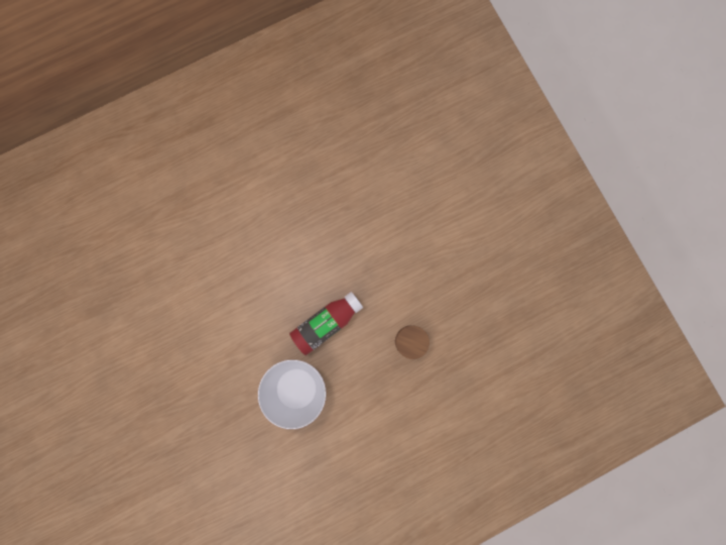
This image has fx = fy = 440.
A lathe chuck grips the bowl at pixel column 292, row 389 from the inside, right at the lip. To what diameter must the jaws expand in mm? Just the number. 94
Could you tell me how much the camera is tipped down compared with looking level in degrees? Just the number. 84
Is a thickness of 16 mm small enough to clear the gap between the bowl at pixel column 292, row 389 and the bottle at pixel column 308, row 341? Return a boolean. False
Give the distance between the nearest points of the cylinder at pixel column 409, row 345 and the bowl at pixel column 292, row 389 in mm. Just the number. 119
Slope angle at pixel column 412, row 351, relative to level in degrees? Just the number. 0
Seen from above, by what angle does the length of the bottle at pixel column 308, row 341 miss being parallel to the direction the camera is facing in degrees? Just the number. 49
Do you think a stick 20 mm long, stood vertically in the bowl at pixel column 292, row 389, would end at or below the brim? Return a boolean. True
